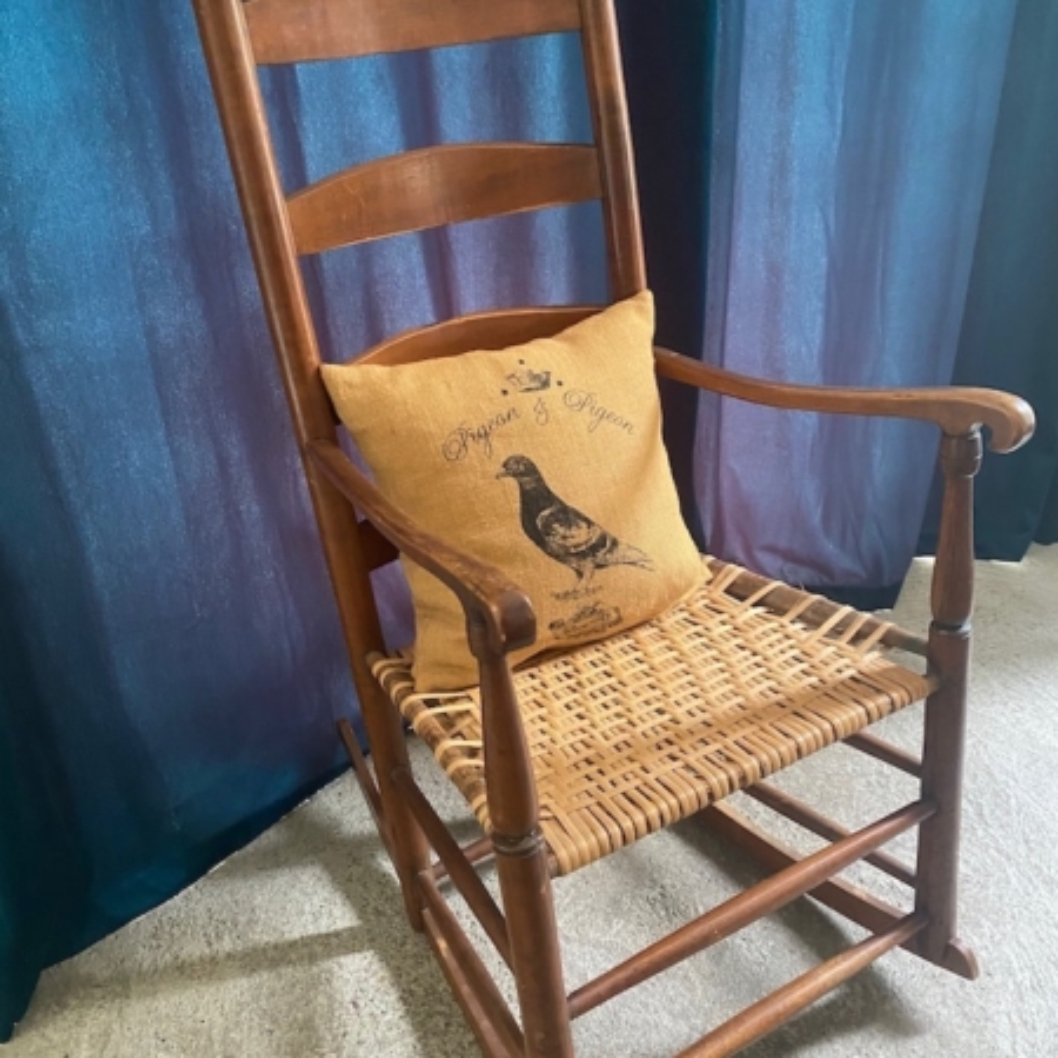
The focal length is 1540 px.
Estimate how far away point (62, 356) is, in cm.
171.6
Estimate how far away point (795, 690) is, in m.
1.570
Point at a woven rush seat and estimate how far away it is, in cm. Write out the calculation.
Location: (673, 711)
Endpoints: (443, 767), (927, 678)
Apparent size = √((927 - 443)² + (767 - 678)²) = 492 px
Real size ≈ 49.9 cm
Distance from the camera = focal length · real size / apparent size = 1540 · 49.9 / 492 = 156.2 cm
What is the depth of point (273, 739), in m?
2.058
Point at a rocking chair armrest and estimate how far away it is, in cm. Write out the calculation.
Location: (871, 400)
Endpoints: (659, 372), (1035, 424)
Apparent size = √((1035 - 659)² + (424 - 372)²) = 380 px
Real size ≈ 37.3 cm
Distance from the camera = focal length · real size / apparent size = 1540 · 37.3 / 380 = 151.2 cm
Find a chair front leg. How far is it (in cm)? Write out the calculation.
Location: (948, 708)
Endpoints: (939, 962), (958, 436)
Apparent size = √((958 - 939)² + (962 - 436)²) = 526 px
Real size ≈ 54.9 cm
Distance from the camera = focal length · real size / apparent size = 1540 · 54.9 / 526 = 160.7 cm
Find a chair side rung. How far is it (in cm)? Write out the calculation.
Location: (748, 908)
Endpoints: (570, 1007), (932, 805)
Apparent size = √((932 - 570)² + (1007 - 805)²) = 415 px
Real size ≈ 41.5 cm
Distance from the camera = focal length · real size / apparent size = 1540 · 41.5 / 415 = 154.0 cm
